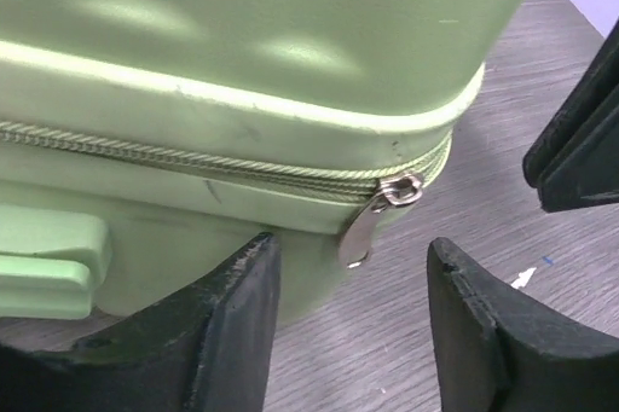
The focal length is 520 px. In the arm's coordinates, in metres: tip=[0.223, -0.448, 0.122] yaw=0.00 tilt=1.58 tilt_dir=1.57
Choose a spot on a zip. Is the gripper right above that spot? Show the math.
Zip: at (385, 190)
Where the gripper would land: (352, 250)
Error right in the picture ≈ -0.002 m
Error up in the picture ≈ 0.000 m
Picture right, in the arm's axes = (cos(yaw), sin(yaw)) = (cos(0.00), sin(0.00)) = (1.000, 0.000)
Picture up, in the arm's axes = (-sin(yaw), cos(yaw)) = (0.000, 1.000)
Move = error right × picture right + error up × picture up = -0.002 × (1.000, 0.000) + 0.000 × (0.000, 1.000) = (-0.002, 0.000) m
Goal = tip + move = (0.223, -0.448) + (-0.002, 0.000) = (0.221, -0.448) m
Length of the move = √((-0.002)² + 0.000²) = 0.002 m
Lined up (within 0.02 m)? 0.002 < 0.02, so yes
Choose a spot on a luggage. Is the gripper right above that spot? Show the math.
Luggage: at (167, 75)
Where the gripper would land: (352, 250)
Error right in the picture ≈ -0.055 m
Error up in the picture ≈ -0.003 m
Picture right, in the arm's axes = (cos(yaw), sin(yaw)) = (cos(0.00), sin(0.00)) = (1.000, 0.000)
Picture up, in the arm's axes = (-sin(yaw), cos(yaw)) = (0.000, 1.000)
Move = error right × picture right + error up × picture up = -0.055 × (1.000, 0.000) + (-0.003) × (0.000, 1.000) = (-0.055, -0.003) m
Goal = tip + move = (0.223, -0.448) + (-0.055, -0.003) = (0.168, -0.451) m
Length of the move = √((-0.055)² + (-0.003)²) = 0.055 m
Lined up (within 0.02 m)? 0.055 ≥ 0.02, so no
